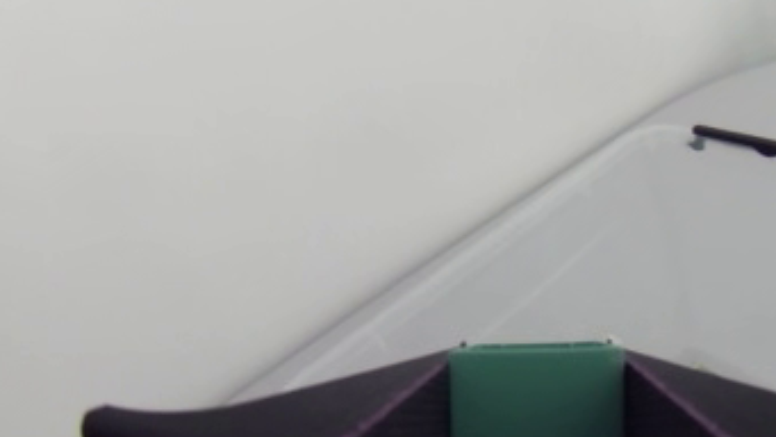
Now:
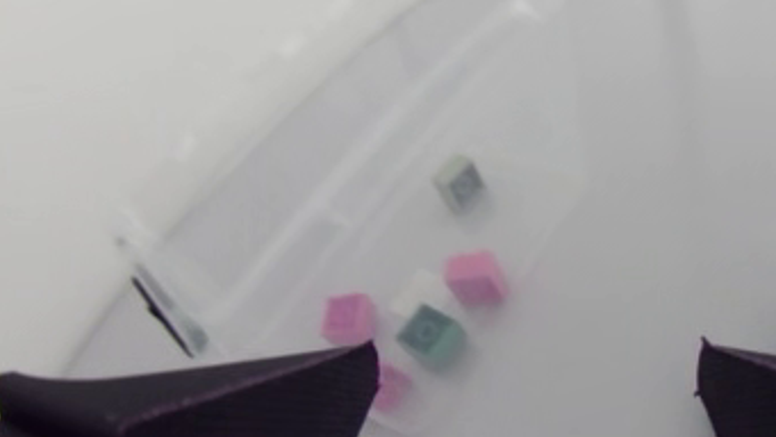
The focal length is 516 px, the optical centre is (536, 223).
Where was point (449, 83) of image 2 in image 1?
out of view
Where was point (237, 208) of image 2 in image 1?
hidden
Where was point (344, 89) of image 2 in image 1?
[596, 276]
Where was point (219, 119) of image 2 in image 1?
[443, 306]
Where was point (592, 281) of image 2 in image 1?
out of view
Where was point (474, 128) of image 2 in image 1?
out of view
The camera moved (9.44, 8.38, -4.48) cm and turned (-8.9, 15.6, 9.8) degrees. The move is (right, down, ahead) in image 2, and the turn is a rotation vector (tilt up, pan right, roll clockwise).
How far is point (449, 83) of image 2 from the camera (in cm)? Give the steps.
Match in image 1: out of view, so can't triangulate
Estimated depth ≈ 20.8 cm
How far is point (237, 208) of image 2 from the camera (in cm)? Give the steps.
Match in image 1: hidden, so can't triangulate
Estimated depth ≈ 30.2 cm
